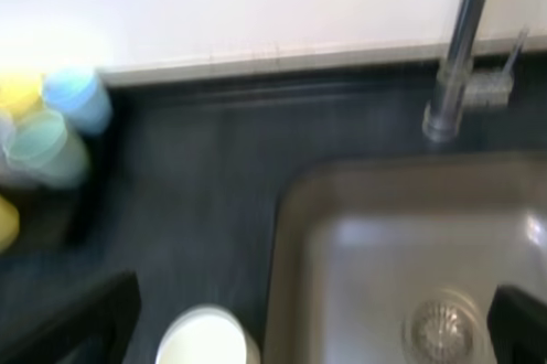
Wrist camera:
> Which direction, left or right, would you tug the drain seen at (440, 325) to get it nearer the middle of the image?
Left
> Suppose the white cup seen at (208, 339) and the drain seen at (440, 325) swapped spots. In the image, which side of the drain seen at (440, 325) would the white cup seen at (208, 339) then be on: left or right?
Right
